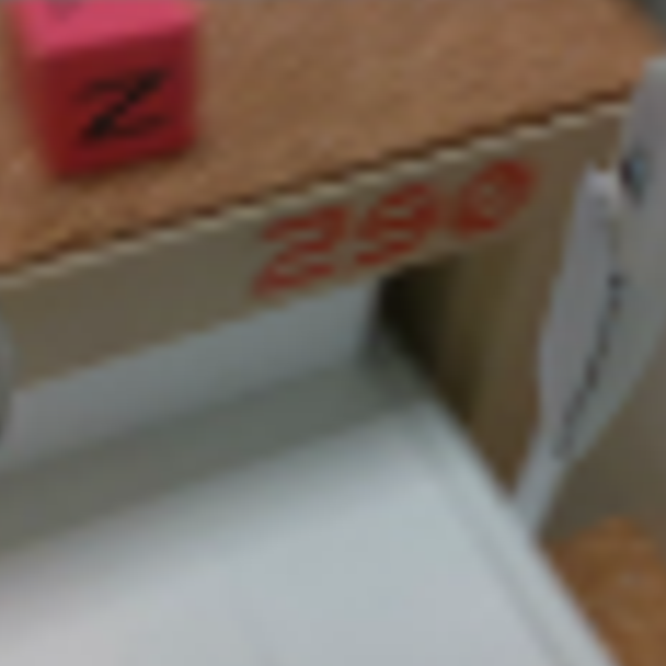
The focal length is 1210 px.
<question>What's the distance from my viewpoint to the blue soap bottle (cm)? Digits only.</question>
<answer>Blue soap bottle not visible.</answer>
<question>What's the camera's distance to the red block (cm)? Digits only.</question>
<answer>26.5</answer>
